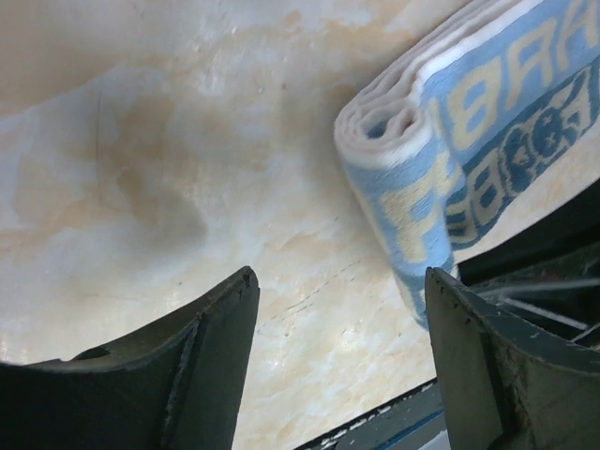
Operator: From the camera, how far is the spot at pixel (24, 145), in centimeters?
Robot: ~11.6 cm
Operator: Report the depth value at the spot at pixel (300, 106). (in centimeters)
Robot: ~15.7 cm
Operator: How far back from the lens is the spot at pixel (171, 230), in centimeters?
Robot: ~15.3 cm
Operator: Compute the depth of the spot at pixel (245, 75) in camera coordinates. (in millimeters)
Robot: ~140 mm
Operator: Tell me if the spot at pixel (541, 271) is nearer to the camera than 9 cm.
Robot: no
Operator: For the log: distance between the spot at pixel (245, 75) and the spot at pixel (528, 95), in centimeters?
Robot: ~16.3 cm
